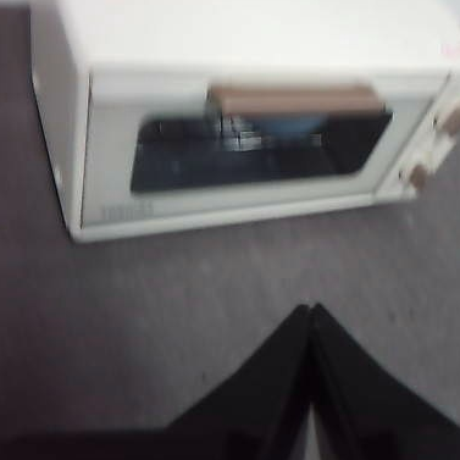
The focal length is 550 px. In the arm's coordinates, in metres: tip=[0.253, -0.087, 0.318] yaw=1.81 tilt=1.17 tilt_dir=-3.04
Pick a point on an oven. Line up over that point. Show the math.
Oven: at (265, 88)
Where the gripper would land: below the picture
Offset right in the picture ≈ 0.002 m
Offset up in the picture ≈ 0.271 m
Picture right, in the arm's axes = (cos(yaw), sin(yaw)) = (cos(1.81), sin(1.81)) = (-0.237, 0.972)
Picture up, in the arm's axes = (-sin(yaw), cos(yaw)) = (-0.972, -0.237)
Move = offset right · picture right + offset up · picture up = 0.002 · (-0.237, 0.972) + 0.271 · (-0.972, -0.237) = (-0.264, -0.062) m
Goal = tip + move = (0.253, -0.087) + (-0.264, -0.062) = (-0.011, -0.149) m
Distance to move = √((-0.264)² + (-0.062)²) = 0.271 m
Lined up before moving (within 0.02 m)? 0.271 ≥ 0.02, so no
